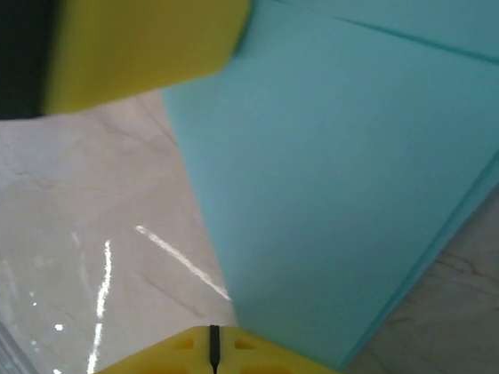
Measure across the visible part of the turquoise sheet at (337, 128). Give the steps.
True span: about 6.4 cm
Edges: (222, 268), (411, 39)
Apparent span = sqrt((411 - 222)^2 + (268 - 39)^2) = 297 px
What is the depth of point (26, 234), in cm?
17.6
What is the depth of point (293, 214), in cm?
7.5
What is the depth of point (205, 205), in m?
0.092
